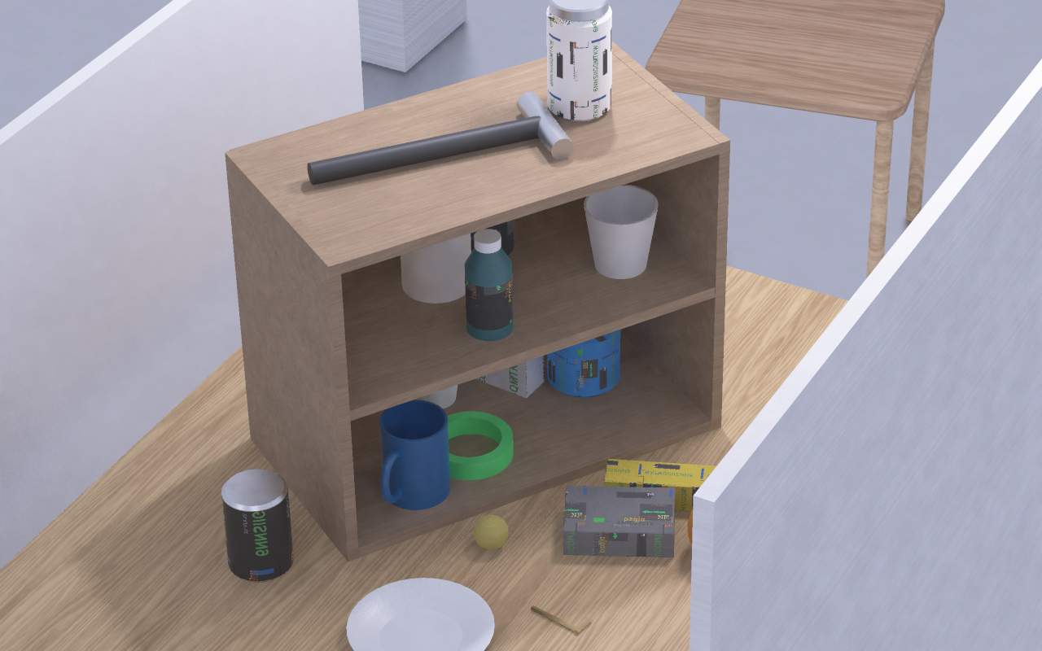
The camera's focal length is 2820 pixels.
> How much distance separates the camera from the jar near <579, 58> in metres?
3.15
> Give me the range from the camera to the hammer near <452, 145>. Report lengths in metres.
3.13
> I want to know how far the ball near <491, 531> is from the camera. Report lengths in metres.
3.19
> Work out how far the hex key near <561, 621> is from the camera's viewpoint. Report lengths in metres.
3.11
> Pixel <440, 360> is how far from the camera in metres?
3.16
